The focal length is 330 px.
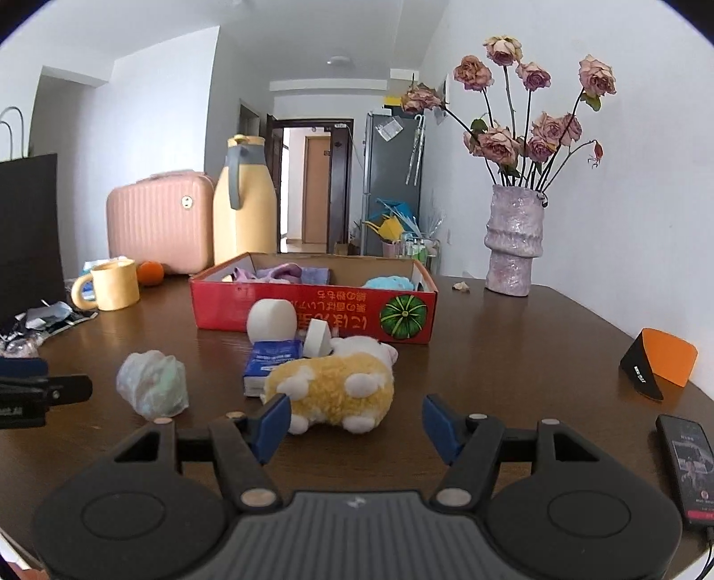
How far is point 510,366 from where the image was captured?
378 mm

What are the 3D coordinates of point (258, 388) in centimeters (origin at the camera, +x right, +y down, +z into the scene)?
(-9.1, 6.2, 29.3)

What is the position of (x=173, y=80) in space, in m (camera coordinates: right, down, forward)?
(-1.759, -2.297, 2.174)

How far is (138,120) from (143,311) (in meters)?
3.202

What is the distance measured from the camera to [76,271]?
2852 millimetres

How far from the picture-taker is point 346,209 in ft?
15.601

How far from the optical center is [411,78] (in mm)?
3082

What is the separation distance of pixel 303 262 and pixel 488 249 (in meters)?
1.056

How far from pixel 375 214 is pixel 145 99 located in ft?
8.810

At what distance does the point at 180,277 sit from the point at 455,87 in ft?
6.660

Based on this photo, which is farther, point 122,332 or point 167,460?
point 122,332

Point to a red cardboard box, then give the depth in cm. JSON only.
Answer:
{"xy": [223, 306], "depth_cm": 42.1}

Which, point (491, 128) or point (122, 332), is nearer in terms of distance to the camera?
point (122, 332)

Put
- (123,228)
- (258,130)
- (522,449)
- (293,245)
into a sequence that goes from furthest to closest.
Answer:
(293,245), (258,130), (123,228), (522,449)

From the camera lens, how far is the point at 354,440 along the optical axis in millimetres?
255

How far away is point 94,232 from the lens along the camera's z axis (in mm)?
2694

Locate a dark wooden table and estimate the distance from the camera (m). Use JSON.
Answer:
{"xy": [513, 357], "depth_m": 0.401}

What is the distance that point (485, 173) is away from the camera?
138.9 centimetres

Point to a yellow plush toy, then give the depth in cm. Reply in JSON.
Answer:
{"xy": [330, 388], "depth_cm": 24.4}

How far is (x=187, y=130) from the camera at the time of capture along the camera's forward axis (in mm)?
2385
